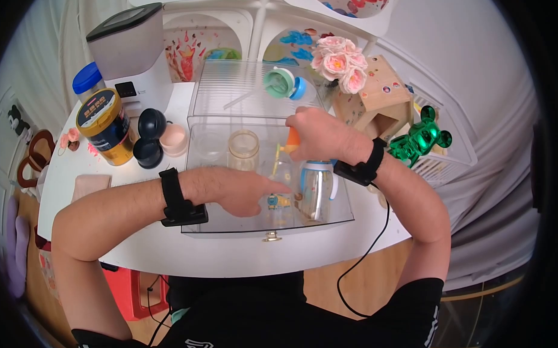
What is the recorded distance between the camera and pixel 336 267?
40.97 inches

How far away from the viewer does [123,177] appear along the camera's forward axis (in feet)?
1.191

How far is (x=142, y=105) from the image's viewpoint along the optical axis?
378 millimetres

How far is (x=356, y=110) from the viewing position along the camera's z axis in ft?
1.722

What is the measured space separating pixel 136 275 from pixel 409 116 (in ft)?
3.749

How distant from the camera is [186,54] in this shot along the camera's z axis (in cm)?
53.4

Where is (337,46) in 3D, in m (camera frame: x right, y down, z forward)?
(0.155, -0.316, 0.365)

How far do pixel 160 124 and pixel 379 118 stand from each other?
721 mm

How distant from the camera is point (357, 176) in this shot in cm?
27.6

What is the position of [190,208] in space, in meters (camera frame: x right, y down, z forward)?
(-0.105, 0.042, 0.200)

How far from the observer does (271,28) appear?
54.1 centimetres

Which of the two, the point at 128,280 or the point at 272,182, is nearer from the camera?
the point at 272,182

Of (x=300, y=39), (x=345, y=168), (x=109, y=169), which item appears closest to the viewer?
(x=345, y=168)

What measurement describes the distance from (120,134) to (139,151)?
0.255 feet

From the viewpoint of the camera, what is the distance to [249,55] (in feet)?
2.010

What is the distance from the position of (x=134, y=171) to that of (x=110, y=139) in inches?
4.69

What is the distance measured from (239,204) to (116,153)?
1.194 ft

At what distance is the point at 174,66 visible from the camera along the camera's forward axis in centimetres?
56.5

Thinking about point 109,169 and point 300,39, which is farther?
point 300,39

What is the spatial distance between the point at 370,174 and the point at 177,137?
429 mm

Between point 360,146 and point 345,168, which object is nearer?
point 360,146

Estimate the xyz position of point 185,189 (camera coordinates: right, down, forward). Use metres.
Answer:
(-0.103, 0.019, 0.185)

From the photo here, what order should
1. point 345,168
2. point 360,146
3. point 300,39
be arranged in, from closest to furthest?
point 360,146, point 345,168, point 300,39
